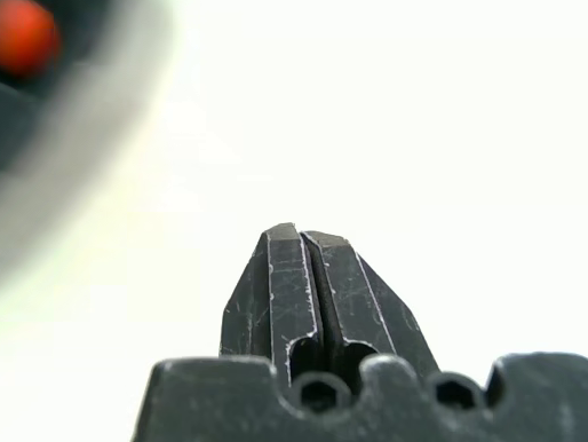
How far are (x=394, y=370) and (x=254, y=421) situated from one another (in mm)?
18

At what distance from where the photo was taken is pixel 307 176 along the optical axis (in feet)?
0.567

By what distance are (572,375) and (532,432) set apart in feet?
0.034

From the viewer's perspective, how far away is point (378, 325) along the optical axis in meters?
0.066

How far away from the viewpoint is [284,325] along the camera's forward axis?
2.51 inches

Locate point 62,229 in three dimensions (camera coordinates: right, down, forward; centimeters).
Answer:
(-7.0, 0.2, 13.2)

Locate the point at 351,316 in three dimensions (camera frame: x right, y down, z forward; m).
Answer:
(0.008, 0.014, 0.066)

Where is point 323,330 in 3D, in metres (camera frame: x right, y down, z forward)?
(0.004, 0.016, 0.067)

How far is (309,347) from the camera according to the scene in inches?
2.49

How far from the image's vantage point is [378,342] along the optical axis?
0.062 m

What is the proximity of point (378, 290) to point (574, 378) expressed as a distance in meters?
0.029

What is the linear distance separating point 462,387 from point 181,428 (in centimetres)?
3.3

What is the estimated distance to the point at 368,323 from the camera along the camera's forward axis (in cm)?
6.6

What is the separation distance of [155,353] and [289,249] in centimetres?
7.6

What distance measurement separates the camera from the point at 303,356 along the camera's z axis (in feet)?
0.207

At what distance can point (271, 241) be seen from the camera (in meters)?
0.082

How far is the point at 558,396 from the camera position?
48 millimetres
